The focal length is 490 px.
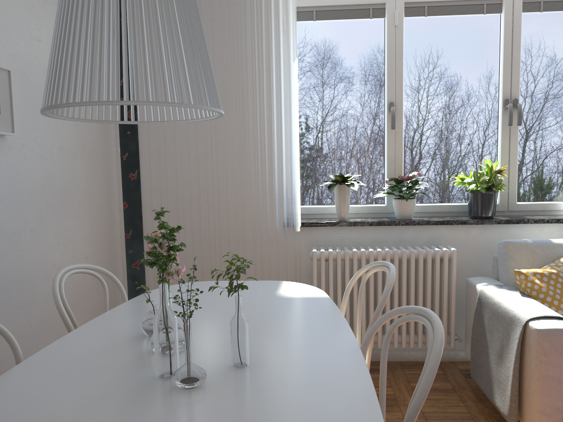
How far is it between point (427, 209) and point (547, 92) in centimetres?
110

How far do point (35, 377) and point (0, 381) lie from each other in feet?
0.26

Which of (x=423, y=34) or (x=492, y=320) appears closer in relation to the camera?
(x=492, y=320)

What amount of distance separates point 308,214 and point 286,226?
1.13 ft

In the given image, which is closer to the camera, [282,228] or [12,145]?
[12,145]

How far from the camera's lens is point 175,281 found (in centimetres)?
320

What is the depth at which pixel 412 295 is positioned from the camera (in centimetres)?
297

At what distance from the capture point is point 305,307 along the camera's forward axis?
178 cm

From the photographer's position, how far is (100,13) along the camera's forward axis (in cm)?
69

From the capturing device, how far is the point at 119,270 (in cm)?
324

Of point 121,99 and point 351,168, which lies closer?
point 121,99

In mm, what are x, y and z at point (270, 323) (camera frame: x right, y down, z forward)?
(-35, 343, 1602)

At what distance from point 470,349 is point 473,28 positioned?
6.80 ft

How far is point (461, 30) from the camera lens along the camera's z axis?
3.24 metres

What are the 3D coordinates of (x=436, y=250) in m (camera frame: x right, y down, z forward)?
(0.93, 0.19, 2.93)

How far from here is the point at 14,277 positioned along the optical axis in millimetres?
2088

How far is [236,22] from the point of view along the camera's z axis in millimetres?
3012

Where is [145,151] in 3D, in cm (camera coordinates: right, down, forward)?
(-87, -43, 313)

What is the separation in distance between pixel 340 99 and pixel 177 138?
3.72 ft

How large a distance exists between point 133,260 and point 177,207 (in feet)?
1.66

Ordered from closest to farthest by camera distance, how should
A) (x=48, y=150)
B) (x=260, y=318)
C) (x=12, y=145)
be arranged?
(x=260, y=318), (x=12, y=145), (x=48, y=150)

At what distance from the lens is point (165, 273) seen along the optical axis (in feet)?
4.45

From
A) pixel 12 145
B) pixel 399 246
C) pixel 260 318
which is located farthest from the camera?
pixel 399 246
